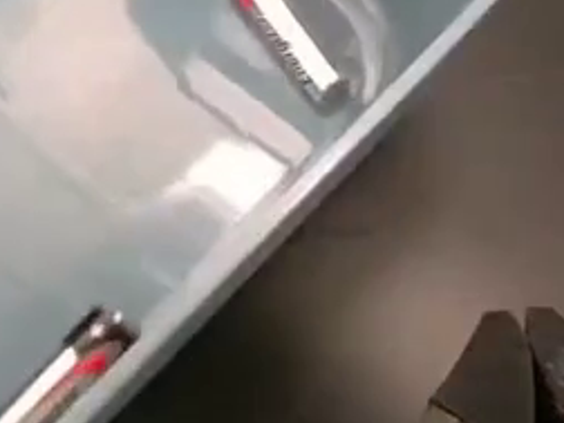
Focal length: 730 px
estimated 3D distance, the spot at pixel (191, 356) to the spot at pixel (21, 392) (cm): 4.6
range to the spot at pixel (86, 350) (cm): 21.8
greater camera distance (the spot at pixel (191, 356), the spot at pixel (471, 410)): spot at pixel (191, 356)
the spot at pixel (303, 345) depth from viewpoint (cm): 22.2
